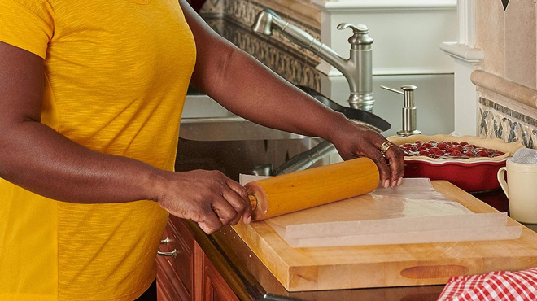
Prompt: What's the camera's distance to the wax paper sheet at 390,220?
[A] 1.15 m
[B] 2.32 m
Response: B

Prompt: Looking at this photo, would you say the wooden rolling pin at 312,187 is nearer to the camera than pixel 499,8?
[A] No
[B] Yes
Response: B

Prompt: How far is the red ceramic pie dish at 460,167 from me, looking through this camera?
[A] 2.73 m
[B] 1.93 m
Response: A

